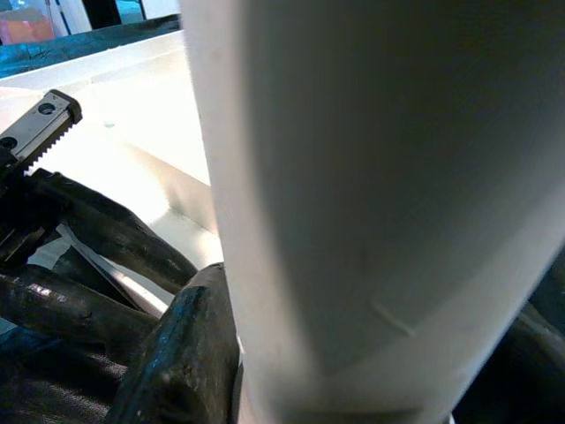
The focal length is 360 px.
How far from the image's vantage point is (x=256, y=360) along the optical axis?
6.3 centimetres

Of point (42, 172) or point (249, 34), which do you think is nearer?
point (249, 34)

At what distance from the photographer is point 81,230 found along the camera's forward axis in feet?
0.438

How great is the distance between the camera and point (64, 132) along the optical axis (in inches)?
5.54

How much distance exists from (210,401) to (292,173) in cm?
4.0

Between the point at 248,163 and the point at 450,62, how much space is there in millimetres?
30

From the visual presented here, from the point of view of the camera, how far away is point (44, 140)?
135 mm

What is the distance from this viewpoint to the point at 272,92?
49 mm

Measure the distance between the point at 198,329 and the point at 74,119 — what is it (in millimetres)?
119

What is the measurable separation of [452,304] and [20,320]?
0.127m

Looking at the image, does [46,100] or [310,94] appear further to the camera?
[46,100]

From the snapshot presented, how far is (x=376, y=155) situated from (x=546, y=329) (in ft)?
0.136

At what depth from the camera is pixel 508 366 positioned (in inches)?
2.36

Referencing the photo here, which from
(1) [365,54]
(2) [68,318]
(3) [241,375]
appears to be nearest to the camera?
(1) [365,54]

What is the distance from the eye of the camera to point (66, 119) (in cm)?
13.8

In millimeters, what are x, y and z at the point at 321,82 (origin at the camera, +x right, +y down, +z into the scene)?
(5, -16, 47)

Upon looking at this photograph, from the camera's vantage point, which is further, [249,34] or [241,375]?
[241,375]

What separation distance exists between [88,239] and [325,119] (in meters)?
0.117

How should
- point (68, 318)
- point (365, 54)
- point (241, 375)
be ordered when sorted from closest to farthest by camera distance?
point (365, 54) → point (241, 375) → point (68, 318)

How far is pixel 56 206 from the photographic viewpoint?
0.133 meters

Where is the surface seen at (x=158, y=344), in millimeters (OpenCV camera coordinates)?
(-22, 24, 62)

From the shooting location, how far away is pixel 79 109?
141mm

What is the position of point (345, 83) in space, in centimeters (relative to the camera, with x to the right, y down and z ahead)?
(1.0, -2.1, 6.0)
